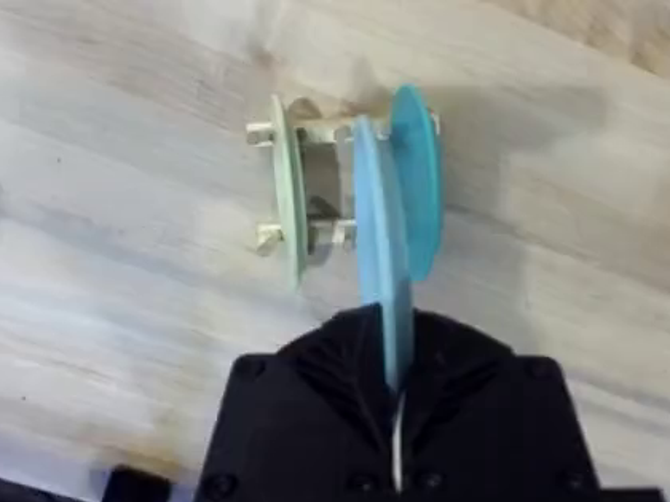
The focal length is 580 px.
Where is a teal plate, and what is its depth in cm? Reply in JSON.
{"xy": [425, 168], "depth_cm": 29.9}
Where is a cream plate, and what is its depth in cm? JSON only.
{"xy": [286, 190], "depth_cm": 29.9}
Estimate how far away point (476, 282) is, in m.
0.430
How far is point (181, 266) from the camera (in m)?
0.417
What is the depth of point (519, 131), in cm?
40.4
